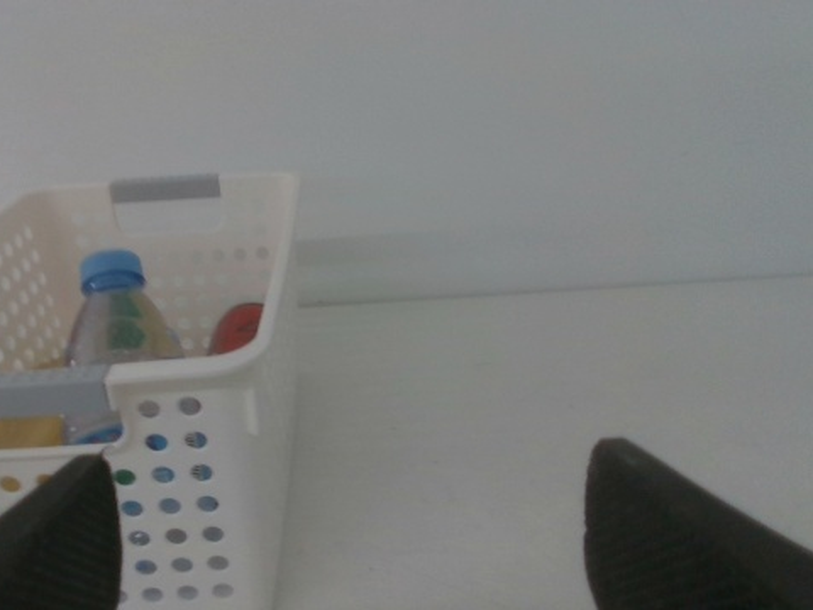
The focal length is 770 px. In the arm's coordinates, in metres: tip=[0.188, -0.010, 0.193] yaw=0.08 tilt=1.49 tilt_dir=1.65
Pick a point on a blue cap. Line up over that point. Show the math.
Blue cap: pixel (112, 270)
Spot straight below the gripper: below the picture
Gap right in the picture ≈ -0.118 m
Gap up in the picture ≈ 0.274 m
Picture right, in the arm's axes = (cos(yaw), sin(yaw)) = (cos(0.08), sin(0.08)) = (0.997, 0.080)
Picture up, in the arm's axes = (-sin(yaw), cos(yaw)) = (-0.080, 0.997)
Move = gap right × picture right + gap up × picture up = -0.118 × (0.997, 0.080) + 0.274 × (-0.080, 0.997) = (-0.140, 0.264) m
New position = tip + move = (0.188, -0.010) + (-0.140, 0.264) = (0.048, 0.254) m
Length of the move = √((-0.140)² + 0.264²) = 0.299 m
Lined up already (within 0.02 m)? 0.299 ≥ 0.02, so no
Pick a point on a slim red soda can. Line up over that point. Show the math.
Slim red soda can: pixel (236, 326)
Spot straight below the gripper: below the picture
Gap right in the picture ≈ -0.066 m
Gap up in the picture ≈ 0.332 m
Picture right, in the arm's axes = (cos(yaw), sin(yaw)) = (cos(0.08), sin(0.08)) = (0.997, 0.080)
Picture up, in the arm's axes = (-sin(yaw), cos(yaw)) = (-0.080, 0.997)
Move = gap right × picture right + gap up × picture up = -0.066 × (0.997, 0.080) + 0.332 × (-0.080, 0.997) = (-0.092, 0.326) m
New position = tip + move = (0.188, -0.010) + (-0.092, 0.326) = (0.096, 0.316) m
Length of the move = √((-0.092)² + 0.326²) = 0.339 m
Lined up already (within 0.02 m)? 0.339 ≥ 0.02, so no
